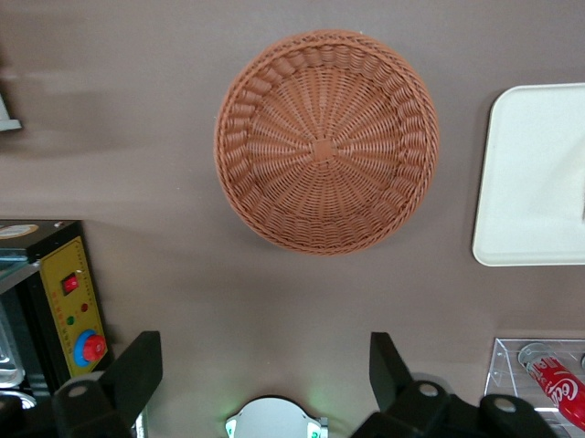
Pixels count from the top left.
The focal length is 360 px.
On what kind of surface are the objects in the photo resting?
A smooth, greyish-brown surface
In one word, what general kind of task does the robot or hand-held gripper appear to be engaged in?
Manipulation
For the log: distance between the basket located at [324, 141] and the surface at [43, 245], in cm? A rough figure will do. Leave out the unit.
42
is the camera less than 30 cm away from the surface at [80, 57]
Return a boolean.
False
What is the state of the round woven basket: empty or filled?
The round woven basket is empty.
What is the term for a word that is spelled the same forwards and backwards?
A palindrome
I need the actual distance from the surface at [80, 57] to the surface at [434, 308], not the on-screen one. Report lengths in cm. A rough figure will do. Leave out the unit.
67
